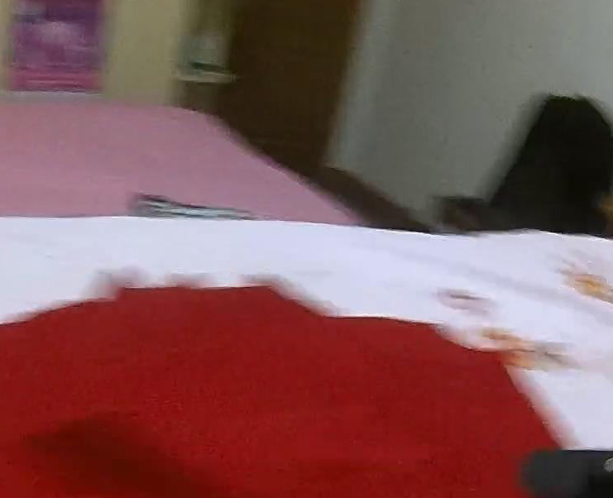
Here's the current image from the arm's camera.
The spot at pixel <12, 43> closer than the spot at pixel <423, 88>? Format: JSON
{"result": true}
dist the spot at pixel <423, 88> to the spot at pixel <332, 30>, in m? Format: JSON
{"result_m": 0.62}
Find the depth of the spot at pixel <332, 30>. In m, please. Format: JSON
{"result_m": 3.41}
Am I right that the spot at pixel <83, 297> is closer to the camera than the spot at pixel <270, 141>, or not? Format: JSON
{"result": true}
